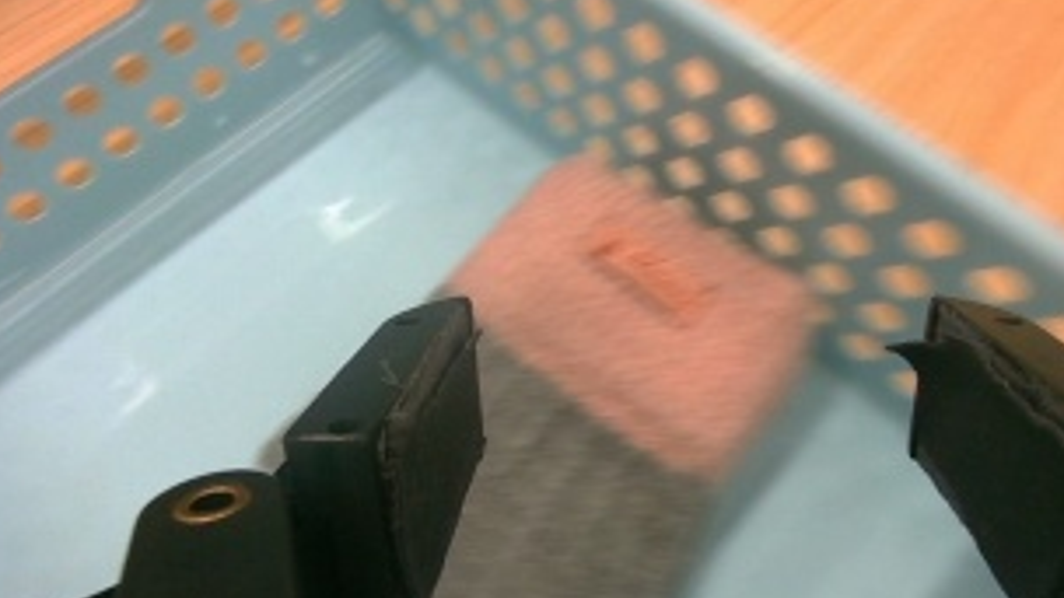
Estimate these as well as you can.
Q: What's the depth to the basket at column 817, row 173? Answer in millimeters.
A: Its depth is about 166mm.
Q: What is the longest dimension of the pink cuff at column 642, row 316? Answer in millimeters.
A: It's 72mm long.
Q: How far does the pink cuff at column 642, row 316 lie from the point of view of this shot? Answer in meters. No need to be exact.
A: About 0.16m.
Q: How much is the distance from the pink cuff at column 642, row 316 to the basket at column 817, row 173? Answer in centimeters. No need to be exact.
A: They're about 5cm apart.
